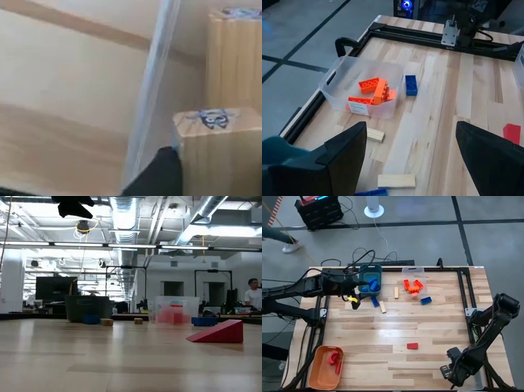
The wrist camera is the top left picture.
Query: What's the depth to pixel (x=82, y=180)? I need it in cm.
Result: 19.9 cm.
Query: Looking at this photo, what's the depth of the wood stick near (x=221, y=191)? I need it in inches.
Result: 3.6 in.
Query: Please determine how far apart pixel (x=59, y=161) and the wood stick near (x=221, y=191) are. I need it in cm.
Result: 11.8 cm.
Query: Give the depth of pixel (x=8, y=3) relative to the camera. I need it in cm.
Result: 14.9 cm.
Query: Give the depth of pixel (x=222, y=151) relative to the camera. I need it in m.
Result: 0.089 m.
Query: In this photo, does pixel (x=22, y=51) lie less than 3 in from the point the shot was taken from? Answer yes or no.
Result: No.
